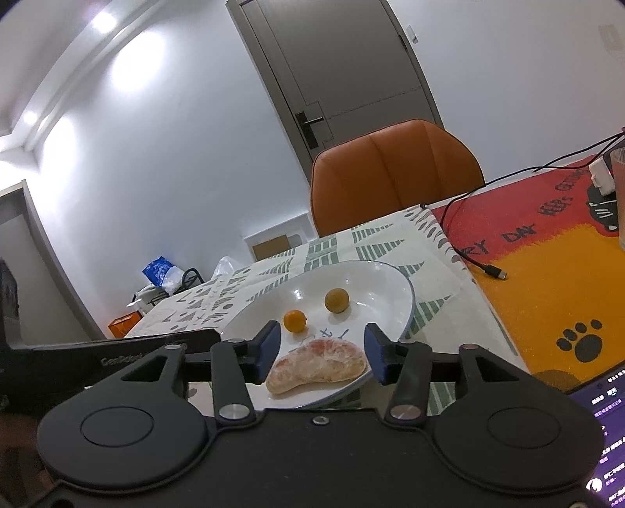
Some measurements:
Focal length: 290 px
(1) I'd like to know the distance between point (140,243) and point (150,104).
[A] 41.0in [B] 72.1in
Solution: [A]
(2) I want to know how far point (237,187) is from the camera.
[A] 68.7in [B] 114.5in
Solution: [A]
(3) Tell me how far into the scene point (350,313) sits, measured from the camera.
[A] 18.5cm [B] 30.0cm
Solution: [B]
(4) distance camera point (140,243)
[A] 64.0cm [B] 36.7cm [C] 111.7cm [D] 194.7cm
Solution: [D]
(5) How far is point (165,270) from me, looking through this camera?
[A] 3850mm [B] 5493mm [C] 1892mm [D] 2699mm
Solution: [C]
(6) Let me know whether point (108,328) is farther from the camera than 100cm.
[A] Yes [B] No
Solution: [A]
